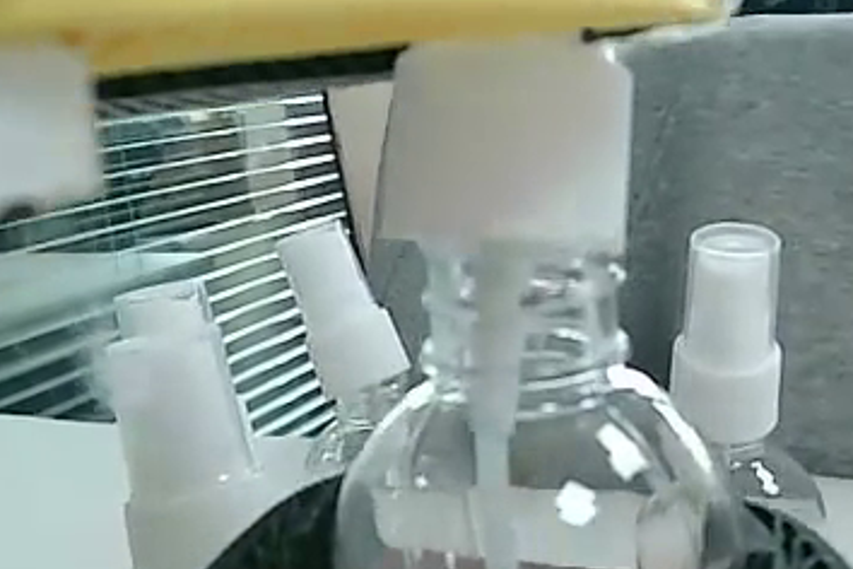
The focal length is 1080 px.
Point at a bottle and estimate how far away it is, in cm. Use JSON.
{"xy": [545, 538], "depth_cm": 11.0}
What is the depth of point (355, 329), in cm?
28.2
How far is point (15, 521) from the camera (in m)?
0.549
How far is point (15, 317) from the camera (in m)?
1.071
